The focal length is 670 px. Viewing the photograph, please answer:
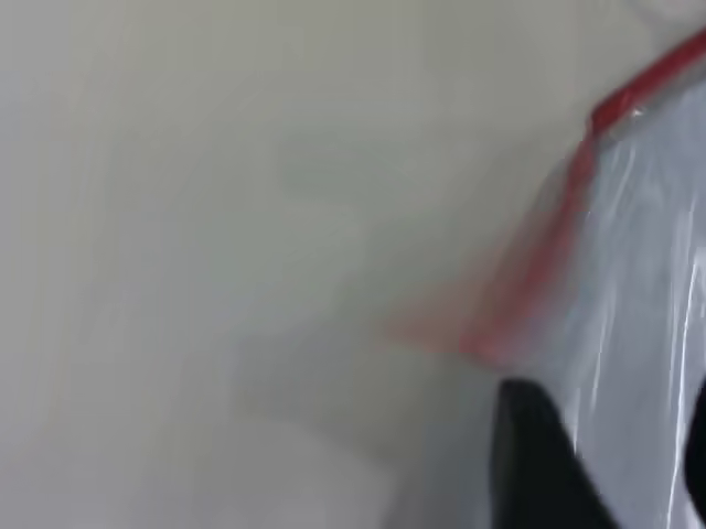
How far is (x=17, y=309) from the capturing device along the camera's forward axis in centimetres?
23.9

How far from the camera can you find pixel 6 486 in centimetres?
21.9

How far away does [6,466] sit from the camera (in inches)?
8.71

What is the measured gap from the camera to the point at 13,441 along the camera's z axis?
0.733 feet

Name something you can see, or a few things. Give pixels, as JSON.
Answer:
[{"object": "blurred red strip", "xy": [519, 299]}]

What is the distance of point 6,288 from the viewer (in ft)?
0.792

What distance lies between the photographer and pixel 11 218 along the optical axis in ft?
0.818
